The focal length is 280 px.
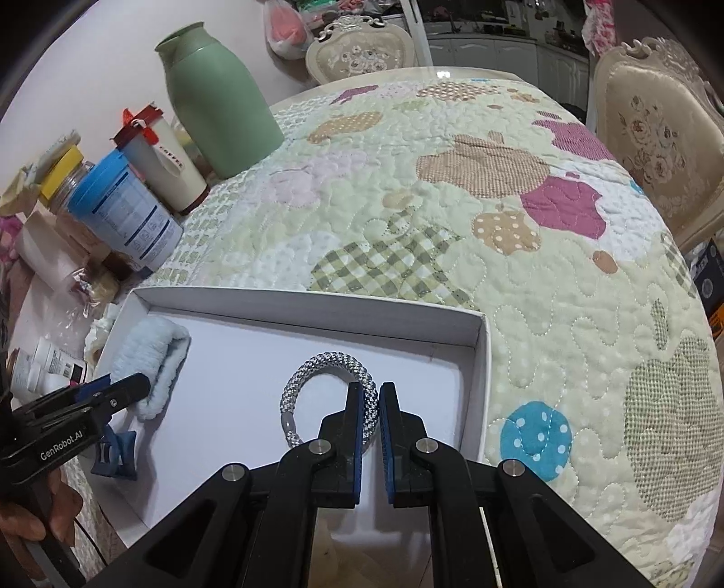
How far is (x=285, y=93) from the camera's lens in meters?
0.971

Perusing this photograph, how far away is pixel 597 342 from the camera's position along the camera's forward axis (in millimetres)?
119

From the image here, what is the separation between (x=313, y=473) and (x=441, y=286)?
0.419 ft

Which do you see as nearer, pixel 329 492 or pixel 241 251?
pixel 329 492

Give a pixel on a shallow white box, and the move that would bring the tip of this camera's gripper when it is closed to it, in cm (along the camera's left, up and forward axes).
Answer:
[308, 305], offset (3.3, 4.5, 2.7)

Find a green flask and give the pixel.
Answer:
[217,95]

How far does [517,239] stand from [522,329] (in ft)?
0.227

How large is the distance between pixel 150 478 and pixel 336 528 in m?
0.167

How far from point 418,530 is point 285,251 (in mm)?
217

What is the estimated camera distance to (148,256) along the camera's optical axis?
0.282 meters

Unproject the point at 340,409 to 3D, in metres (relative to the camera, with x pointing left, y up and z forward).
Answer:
(0.013, -0.047, 0.143)

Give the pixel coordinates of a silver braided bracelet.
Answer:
[324, 389]

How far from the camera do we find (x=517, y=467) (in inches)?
2.61

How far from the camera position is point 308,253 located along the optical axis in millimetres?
213

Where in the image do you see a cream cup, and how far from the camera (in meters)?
(159, 168), 0.265 meters

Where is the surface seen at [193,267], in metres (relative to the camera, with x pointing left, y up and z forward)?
(0.187, 0.060, 0.262)

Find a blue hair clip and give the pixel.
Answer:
[116,455]

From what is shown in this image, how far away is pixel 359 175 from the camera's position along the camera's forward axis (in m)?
0.250

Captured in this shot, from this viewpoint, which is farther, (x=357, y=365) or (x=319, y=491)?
(x=357, y=365)

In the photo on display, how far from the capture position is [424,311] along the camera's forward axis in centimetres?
12.8

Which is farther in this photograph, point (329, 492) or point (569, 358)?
point (569, 358)

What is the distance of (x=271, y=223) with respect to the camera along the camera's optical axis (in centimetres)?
25.1
